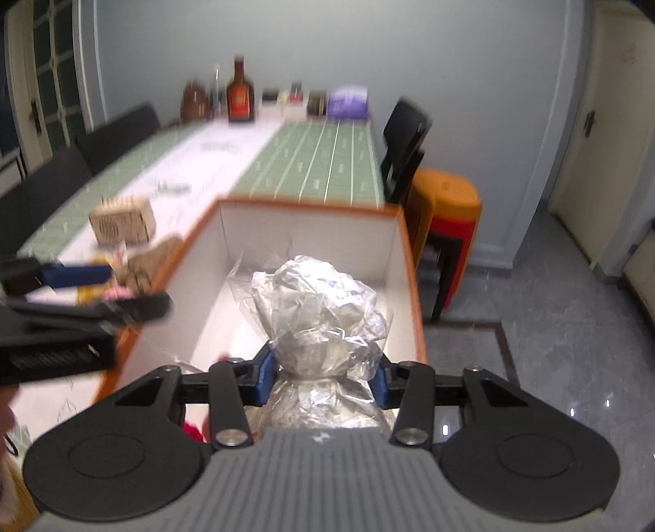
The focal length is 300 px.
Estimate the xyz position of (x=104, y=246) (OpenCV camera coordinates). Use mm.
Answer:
(-394, -52, 452)

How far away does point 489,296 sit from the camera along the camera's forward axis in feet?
4.69

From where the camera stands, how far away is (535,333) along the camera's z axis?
1244 millimetres

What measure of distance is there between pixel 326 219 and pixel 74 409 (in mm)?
377

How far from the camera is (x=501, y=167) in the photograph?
1.14m

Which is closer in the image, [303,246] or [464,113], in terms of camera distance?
[303,246]

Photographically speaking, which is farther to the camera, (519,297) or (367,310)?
(519,297)

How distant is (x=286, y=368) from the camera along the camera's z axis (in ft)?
0.38

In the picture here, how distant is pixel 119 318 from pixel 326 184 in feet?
1.78

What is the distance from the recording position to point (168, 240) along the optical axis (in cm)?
33.4

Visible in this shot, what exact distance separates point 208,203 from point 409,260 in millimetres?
432

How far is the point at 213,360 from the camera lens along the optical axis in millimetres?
312

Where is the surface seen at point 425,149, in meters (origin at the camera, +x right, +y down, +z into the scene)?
(0.425, -0.517, 1.150)

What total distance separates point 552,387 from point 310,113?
1.53m

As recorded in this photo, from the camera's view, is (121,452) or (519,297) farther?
(519,297)

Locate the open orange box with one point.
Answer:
[414,262]

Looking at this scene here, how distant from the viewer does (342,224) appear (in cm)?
34.6

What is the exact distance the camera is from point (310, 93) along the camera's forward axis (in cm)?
102.9
